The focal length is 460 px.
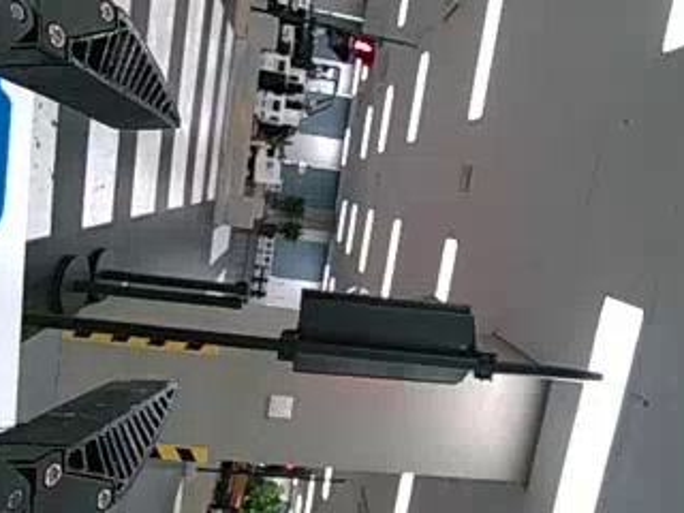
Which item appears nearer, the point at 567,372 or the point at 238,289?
the point at 567,372

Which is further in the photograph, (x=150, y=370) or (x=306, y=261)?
(x=306, y=261)

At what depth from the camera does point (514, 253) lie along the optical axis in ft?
10.552

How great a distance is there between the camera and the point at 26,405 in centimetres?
202.8

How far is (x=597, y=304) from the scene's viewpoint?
2.314 m

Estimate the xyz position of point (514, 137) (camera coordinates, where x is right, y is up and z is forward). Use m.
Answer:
(1.282, 0.886, 3.422)

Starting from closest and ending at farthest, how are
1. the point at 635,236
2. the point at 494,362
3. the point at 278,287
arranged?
the point at 494,362 → the point at 635,236 → the point at 278,287

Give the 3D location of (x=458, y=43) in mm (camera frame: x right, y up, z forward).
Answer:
(1248, 2281, 4909)

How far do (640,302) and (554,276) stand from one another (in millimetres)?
685

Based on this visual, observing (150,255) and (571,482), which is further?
(150,255)

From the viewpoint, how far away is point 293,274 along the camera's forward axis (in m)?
9.076

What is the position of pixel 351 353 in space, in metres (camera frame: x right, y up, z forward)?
(0.036, -0.357, 1.702)

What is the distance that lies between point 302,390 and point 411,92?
5226 millimetres

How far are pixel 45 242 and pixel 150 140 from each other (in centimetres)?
143.6

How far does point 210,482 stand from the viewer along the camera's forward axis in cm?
813.1

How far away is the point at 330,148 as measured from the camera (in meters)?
8.841

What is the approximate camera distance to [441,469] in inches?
102.32

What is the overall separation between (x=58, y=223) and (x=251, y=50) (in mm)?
5113

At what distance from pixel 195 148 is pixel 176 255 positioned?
3.640ft

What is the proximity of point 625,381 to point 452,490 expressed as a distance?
2.113 m

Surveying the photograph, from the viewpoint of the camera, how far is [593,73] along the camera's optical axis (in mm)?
2579

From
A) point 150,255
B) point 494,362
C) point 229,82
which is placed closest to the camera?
point 494,362

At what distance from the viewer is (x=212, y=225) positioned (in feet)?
20.334
